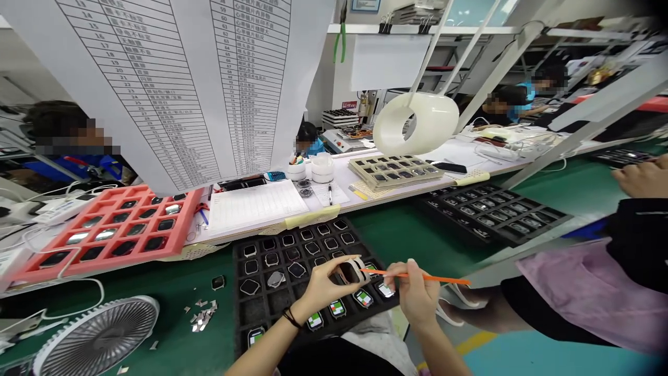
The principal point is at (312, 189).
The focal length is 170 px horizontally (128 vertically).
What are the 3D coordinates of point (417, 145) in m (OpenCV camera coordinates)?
(0.166, -0.092, 0.264)

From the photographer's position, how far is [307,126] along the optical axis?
101.7 cm

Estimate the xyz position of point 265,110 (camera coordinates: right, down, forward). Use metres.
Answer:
(-0.062, -0.137, 0.220)

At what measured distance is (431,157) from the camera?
2.682ft

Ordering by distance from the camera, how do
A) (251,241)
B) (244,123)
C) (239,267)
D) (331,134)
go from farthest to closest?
(331,134) → (251,241) → (239,267) → (244,123)

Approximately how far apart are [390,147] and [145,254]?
641 millimetres

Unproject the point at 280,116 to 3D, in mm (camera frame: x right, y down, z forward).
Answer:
(-44, -133, 231)

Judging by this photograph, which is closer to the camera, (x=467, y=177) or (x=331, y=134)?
(x=467, y=177)

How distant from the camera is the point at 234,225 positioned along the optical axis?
0.50 m

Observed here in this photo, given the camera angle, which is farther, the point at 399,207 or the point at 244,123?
the point at 399,207

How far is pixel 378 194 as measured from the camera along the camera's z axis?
0.60m

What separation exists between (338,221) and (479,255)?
0.58 metres

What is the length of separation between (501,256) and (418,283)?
77.2 centimetres

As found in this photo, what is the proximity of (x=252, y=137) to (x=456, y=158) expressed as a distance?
0.97 meters

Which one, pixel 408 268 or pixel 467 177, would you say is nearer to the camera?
pixel 408 268

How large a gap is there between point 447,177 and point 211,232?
88.9cm

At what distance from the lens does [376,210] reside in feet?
2.44

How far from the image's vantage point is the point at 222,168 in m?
0.26

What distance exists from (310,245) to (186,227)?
0.39 metres

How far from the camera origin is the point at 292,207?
0.55 m

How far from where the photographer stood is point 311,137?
1.06 metres

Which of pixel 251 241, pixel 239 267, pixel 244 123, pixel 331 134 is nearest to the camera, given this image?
pixel 244 123

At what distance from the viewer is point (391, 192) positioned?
61.8 centimetres
